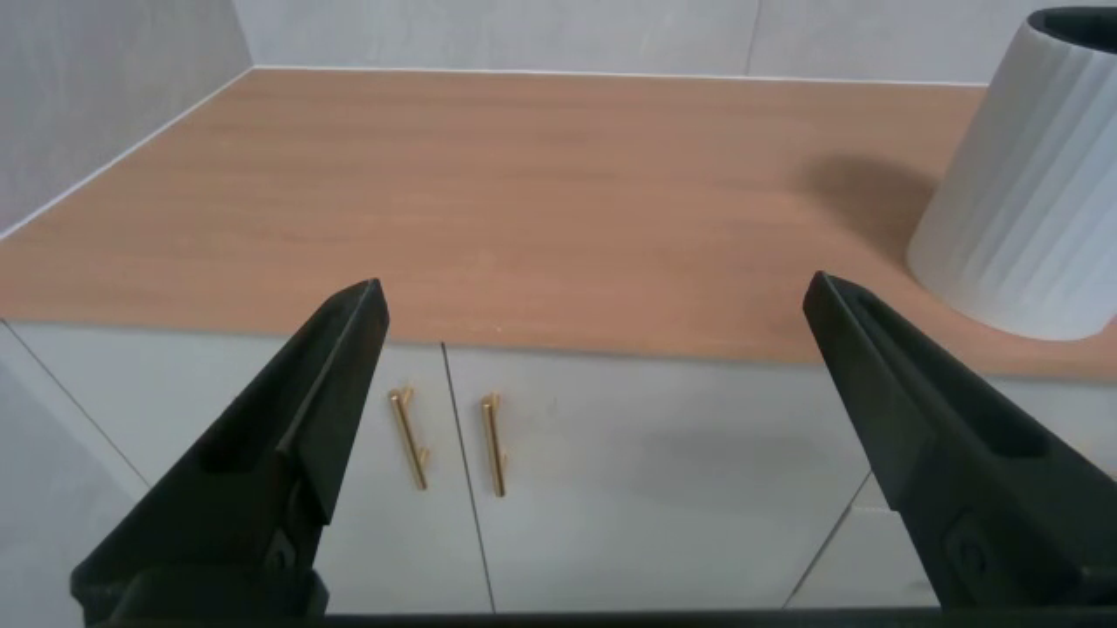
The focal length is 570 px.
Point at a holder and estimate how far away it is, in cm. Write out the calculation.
Pixel: (1030, 175)
Edges: (1012, 39), (1012, 334)
Size in the image = 334 - 39 = 295 px
Real size: about 20.5 cm
Depth = focal length * real size / size in the image = 570 * 20.5 / 295 = 39.6 cm
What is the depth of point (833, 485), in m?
0.554
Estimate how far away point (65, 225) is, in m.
0.538
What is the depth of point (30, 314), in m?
0.455
